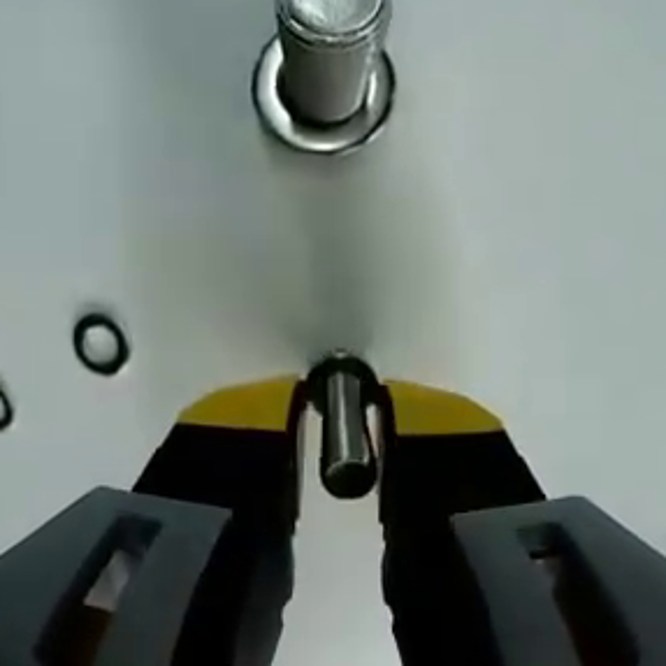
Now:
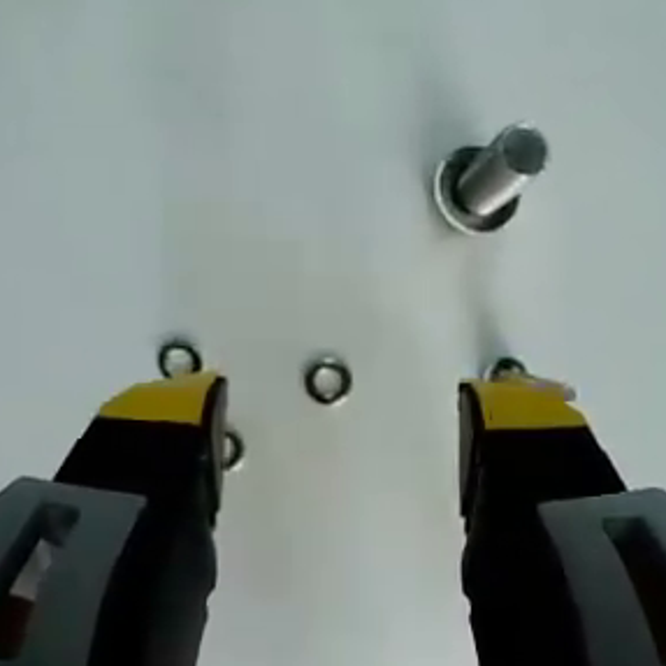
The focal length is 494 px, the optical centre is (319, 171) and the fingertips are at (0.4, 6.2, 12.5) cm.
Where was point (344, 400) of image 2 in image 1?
[127, 370]
